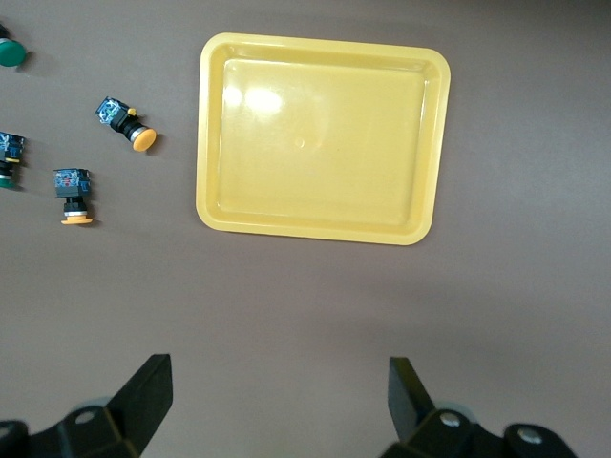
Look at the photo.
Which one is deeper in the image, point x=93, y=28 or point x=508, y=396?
point x=508, y=396

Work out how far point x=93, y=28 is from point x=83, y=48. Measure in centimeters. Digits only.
3.1

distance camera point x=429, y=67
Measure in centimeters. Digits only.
49.8

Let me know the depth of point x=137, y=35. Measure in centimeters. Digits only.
51.4

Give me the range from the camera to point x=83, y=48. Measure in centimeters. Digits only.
51.8

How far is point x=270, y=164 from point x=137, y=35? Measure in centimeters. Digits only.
25.7

